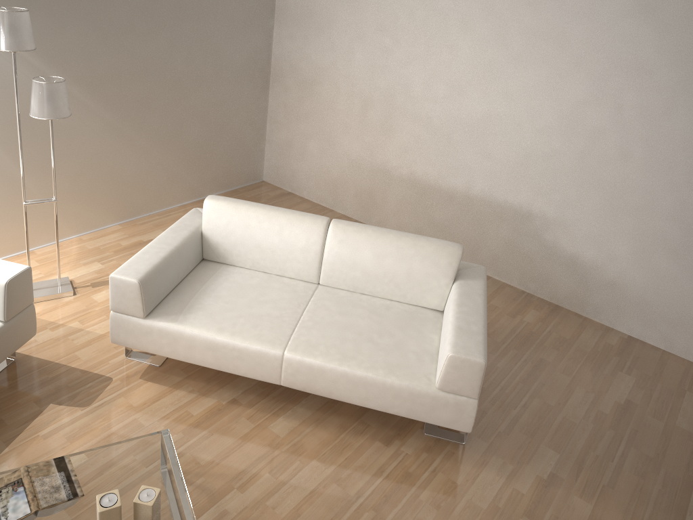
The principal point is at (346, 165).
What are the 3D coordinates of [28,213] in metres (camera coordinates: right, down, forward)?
(-2.10, 0.32, 3.91)

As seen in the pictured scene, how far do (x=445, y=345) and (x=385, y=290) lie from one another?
1.98 ft

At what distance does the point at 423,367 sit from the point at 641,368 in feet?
5.47

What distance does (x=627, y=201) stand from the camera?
3703mm

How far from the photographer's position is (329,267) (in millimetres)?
3214

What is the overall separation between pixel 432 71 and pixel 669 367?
96.3 inches

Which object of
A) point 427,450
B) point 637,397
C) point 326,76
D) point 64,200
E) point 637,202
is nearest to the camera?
point 427,450

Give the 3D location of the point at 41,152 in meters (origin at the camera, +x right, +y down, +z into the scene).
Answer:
(-1.99, -0.08, 3.87)

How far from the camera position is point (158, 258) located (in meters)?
2.96

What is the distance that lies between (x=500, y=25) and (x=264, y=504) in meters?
3.11

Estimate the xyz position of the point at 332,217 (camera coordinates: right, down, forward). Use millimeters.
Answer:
(-119, 444, 5077)

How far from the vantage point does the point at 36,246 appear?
4.03m

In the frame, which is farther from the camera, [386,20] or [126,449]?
[386,20]

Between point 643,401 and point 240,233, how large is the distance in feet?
7.86

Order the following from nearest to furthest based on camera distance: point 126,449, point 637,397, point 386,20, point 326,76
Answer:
point 126,449, point 637,397, point 386,20, point 326,76

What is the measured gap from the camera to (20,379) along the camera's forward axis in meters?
2.87

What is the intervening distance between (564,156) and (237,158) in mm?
2813

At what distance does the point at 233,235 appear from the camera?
3300 millimetres

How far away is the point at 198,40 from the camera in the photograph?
461cm

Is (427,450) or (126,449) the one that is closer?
(126,449)

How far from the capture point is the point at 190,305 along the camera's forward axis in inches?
115

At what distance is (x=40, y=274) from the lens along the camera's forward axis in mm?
3745

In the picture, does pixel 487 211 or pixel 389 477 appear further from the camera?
pixel 487 211
